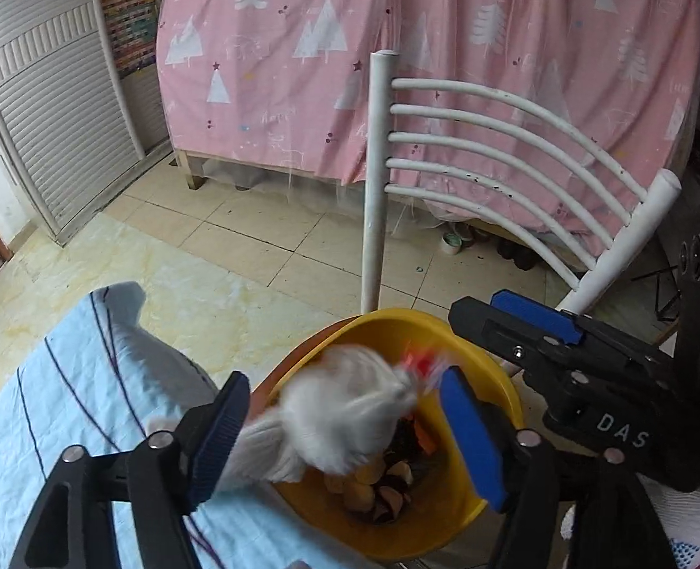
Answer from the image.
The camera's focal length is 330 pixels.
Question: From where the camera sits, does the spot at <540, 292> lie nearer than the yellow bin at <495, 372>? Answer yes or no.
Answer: no

